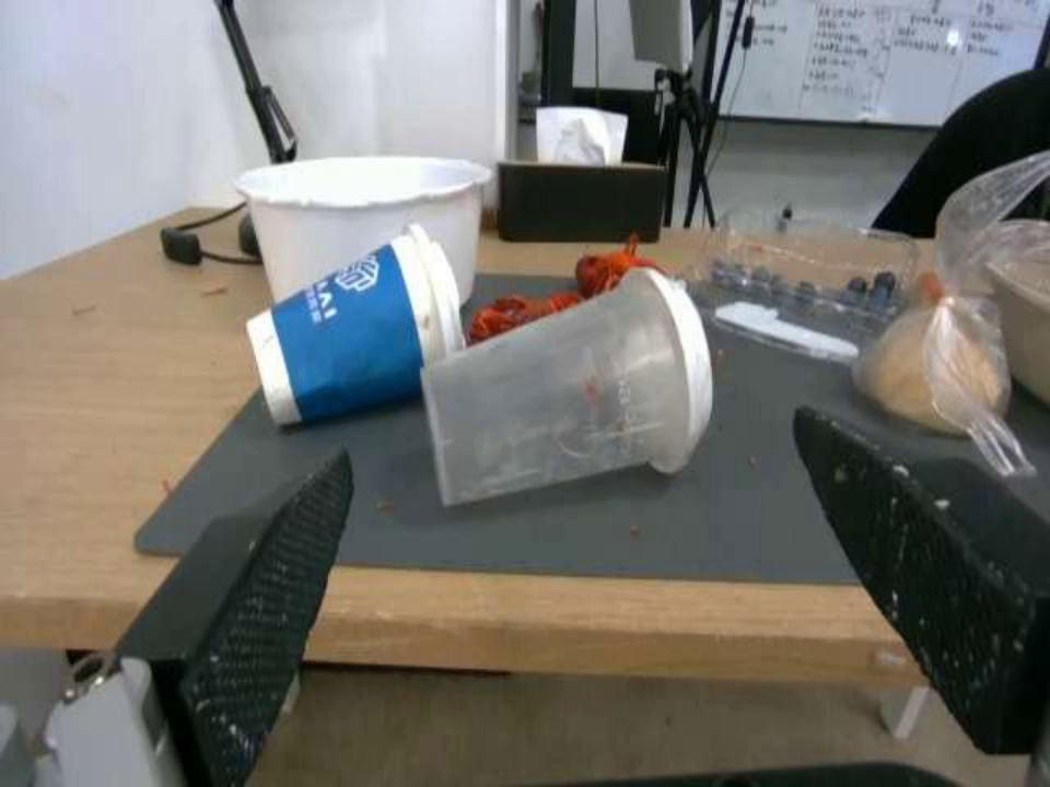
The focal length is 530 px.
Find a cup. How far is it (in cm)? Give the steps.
Pixel: (592, 389)
Edges: (425, 404), (709, 363)
Apparent size = √((709 - 425)² + (404 - 363)²) = 287 px
Actual size ≈ 14.6 cm
Distance from the camera = focal length · actual size / apparent size = 530 · 14.6 / 287 = 27.0 cm
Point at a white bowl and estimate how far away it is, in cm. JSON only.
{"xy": [323, 211], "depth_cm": 40.3}
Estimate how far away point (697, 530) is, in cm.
27.9
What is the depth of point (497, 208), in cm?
78.7
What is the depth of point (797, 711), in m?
1.160
